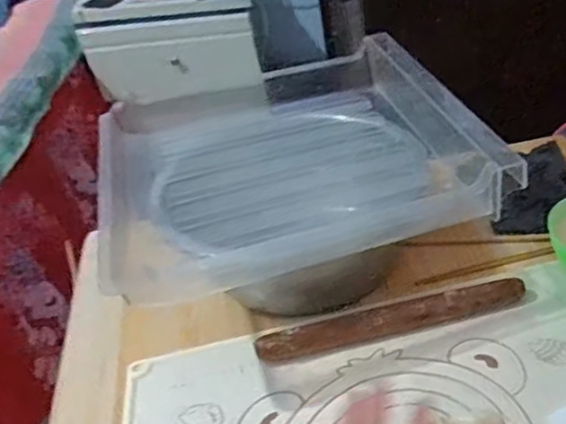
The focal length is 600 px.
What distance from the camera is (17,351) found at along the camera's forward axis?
1.200 m

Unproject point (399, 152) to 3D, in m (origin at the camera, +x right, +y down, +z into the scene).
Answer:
(0.134, -0.066, 0.684)

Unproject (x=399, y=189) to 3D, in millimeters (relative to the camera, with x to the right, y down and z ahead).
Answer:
(128, -24, 650)

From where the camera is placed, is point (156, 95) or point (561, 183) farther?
point (156, 95)

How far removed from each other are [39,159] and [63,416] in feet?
3.274

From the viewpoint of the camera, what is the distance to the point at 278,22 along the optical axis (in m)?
2.213

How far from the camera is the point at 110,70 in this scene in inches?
73.75

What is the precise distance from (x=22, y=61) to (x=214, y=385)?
1.257 m

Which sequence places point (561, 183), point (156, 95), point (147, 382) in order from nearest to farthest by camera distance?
1. point (147, 382)
2. point (561, 183)
3. point (156, 95)

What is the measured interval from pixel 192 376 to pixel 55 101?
3.815 ft

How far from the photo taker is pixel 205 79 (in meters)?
1.892

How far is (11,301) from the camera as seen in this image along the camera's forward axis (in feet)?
4.102

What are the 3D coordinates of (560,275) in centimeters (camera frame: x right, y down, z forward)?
(30.4, 6.8, 61.1)

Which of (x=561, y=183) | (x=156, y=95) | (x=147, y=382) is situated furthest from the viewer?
(x=156, y=95)

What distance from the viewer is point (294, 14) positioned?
2.183m

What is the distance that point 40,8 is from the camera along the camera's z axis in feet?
6.227

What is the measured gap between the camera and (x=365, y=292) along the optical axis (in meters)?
0.638

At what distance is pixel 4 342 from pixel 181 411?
0.695 meters

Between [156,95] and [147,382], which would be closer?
[147,382]

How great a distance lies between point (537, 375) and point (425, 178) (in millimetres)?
240

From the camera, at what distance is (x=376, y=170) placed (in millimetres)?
678

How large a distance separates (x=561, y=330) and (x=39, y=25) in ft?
5.329
